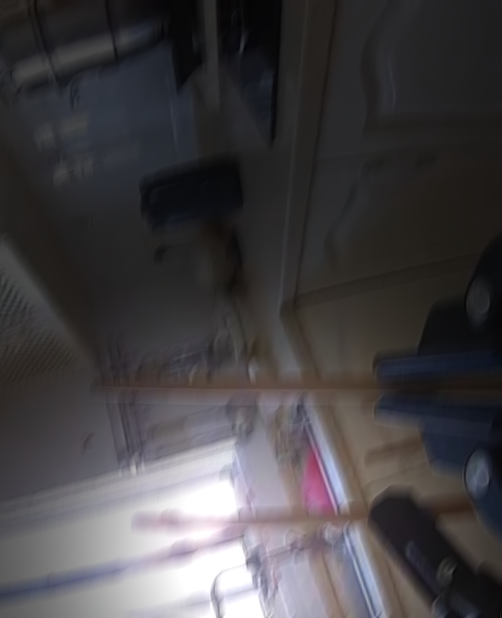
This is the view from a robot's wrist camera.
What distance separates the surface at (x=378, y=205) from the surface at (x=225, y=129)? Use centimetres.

44 centimetres

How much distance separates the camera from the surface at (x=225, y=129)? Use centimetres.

104 centimetres

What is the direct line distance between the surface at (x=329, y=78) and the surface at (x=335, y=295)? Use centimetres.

57 centimetres

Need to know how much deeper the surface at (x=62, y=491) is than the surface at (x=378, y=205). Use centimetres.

56 centimetres

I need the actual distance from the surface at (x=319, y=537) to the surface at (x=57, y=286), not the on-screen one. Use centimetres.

102 centimetres

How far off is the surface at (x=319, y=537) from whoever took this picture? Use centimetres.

115 centimetres

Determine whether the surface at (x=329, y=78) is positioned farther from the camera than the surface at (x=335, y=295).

nope

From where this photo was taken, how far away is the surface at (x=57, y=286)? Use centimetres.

126 centimetres

